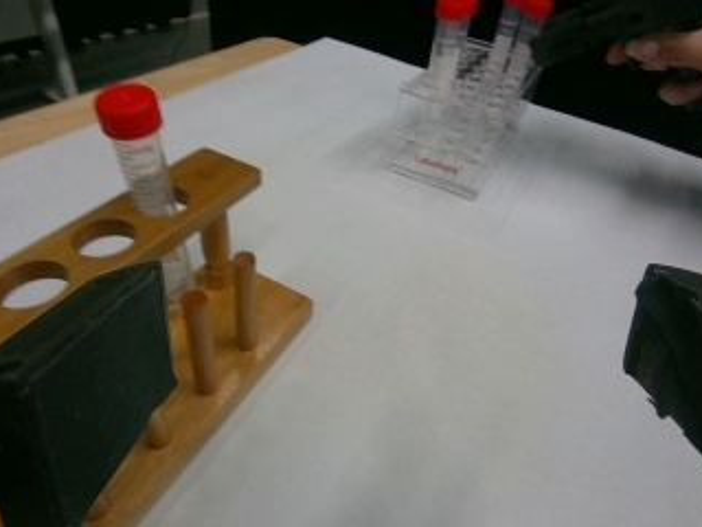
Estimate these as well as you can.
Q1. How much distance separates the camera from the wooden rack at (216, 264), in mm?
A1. Looking through the camera, the wooden rack at (216, 264) is about 249 mm away.

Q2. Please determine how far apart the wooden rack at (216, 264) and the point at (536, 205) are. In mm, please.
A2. The real-world distance between the wooden rack at (216, 264) and the point at (536, 205) is approximately 265 mm.

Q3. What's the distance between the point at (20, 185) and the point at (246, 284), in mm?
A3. distance from the point at (20, 185) to the point at (246, 284) is roughly 238 mm

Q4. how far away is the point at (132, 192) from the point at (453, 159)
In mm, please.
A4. distance from the point at (453, 159) to the point at (132, 192) is roughly 259 mm

